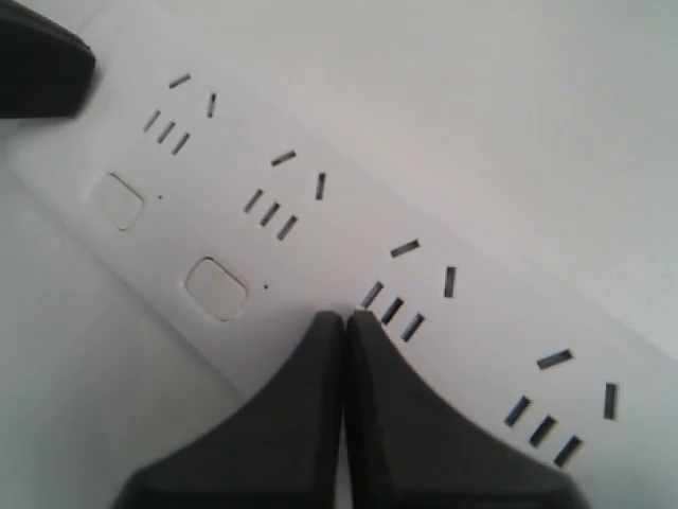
At what distance from the camera does the strip at (x=345, y=231) appear? No need to be exact. Answer in a sentence.
Along the camera's viewing axis, the strip at (x=345, y=231) is 13 cm out.
Estimate the distance between the camera and the spot at (x=466, y=83). No need to be exact. Answer in a sentence.
The scene depth at the spot at (x=466, y=83) is 15 cm.
What's the z-distance of the spot at (x=480, y=37) from the camera? No need to be exact. Answer in a sentence.
The distance between the camera and the spot at (x=480, y=37) comes out to 15 cm.
Seen from the camera, which is farther off, the spot at (x=553, y=388) or the spot at (x=256, y=208)? Answer in a sentence.
Of the two, the spot at (x=553, y=388) and the spot at (x=256, y=208), the farther is the spot at (x=256, y=208).
In the actual world, the spot at (x=256, y=208) is how far from the spot at (x=189, y=68)? No need to be exact. Answer in a sentence.
Taking depth into account, the spot at (x=256, y=208) and the spot at (x=189, y=68) are 5 cm apart.
From the camera, how far is the spot at (x=189, y=68)? No need to be exact. Answer in a sentence.
Along the camera's viewing axis, the spot at (x=189, y=68) is 15 cm out.
Do you think the spot at (x=474, y=99) or the spot at (x=50, y=314) is closer to the camera? Answer in a sentence.
Of the spot at (x=474, y=99) and the spot at (x=50, y=314), the shallower in depth is the spot at (x=474, y=99).
Work out how far the strip at (x=345, y=231) is from the spot at (x=50, y=314). No need to be exact. Answer in a sentence.
The 3D distance between the strip at (x=345, y=231) and the spot at (x=50, y=314) comes to 10 cm.
